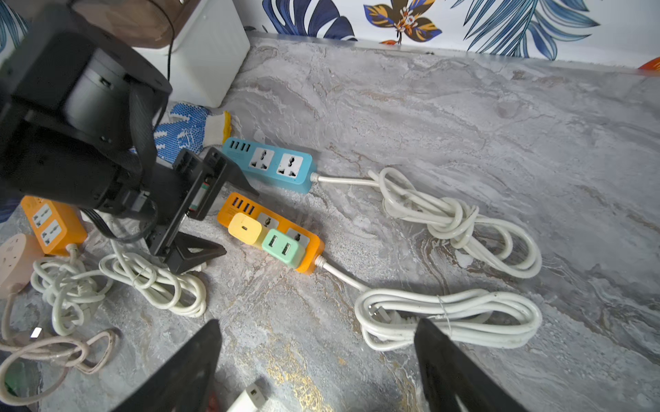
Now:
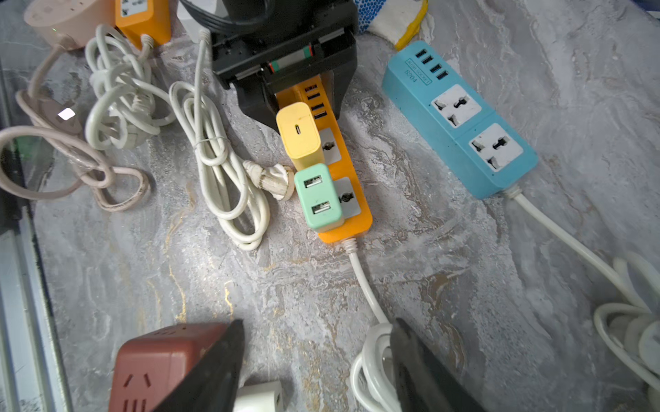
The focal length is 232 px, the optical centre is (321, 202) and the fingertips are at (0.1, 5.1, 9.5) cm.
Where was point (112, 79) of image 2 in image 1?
[57, 287]
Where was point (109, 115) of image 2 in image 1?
[65, 309]
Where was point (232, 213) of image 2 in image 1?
[174, 298]
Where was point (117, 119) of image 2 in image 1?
[71, 308]
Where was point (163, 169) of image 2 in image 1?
[121, 317]
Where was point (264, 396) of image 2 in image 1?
[242, 395]
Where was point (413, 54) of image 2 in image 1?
[229, 147]
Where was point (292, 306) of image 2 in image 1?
[240, 333]
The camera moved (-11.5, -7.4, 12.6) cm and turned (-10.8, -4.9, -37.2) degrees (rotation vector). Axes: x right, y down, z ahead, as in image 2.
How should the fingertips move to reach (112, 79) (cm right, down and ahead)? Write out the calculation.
In image 1: (57, 287)
Lens distortion: small
Without the rotation = (57, 287) rotated by (10.8, 4.9, 37.2) degrees = (109, 83)
Shift in y = 83 - 79 = 4 px, too small to triangulate
Depth by eye ≈ 20.5 cm
Right of the camera ≈ -18.5 cm
Down from the camera ≈ -10.2 cm
Offset = (right, down, depth) - fingertips = (-18.5, -10.2, 20.5) - (0.1, 5.1, 9.5) = (-18.6, -15.3, 11.0) cm
Between the fingers? no
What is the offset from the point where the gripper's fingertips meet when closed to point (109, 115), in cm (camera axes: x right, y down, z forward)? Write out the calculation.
In image 1: (65, 309)
Lens distortion: small, but non-square pixels can throw off triangulation
Depth by eye ≈ 20.8 cm
Right of the camera ≈ -19.1 cm
Down from the camera ≈ -7.3 cm
Offset = (right, down, depth) - fingertips = (-19.1, -7.3, 20.8) - (0.1, 5.1, 9.5) = (-19.2, -12.4, 11.3) cm
Between the fingers? no
